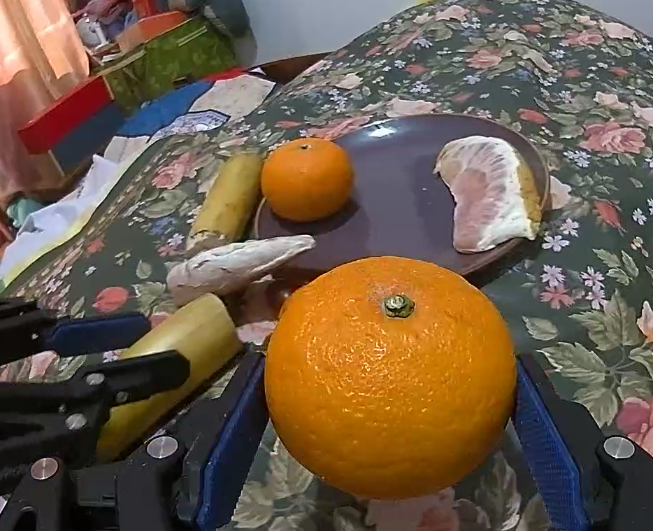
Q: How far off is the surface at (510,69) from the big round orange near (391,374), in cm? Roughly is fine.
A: 43 centimeters.
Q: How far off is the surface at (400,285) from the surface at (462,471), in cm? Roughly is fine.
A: 5 centimeters.
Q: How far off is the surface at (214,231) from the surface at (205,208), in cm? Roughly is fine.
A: 3 centimeters.
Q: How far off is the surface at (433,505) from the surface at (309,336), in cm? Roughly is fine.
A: 9 centimeters.
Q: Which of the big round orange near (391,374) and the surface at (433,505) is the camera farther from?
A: The surface at (433,505).
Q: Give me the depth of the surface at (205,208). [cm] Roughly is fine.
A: 30 centimeters.
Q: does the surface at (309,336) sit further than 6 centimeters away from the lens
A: Yep.
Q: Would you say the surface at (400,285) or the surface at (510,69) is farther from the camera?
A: The surface at (510,69).
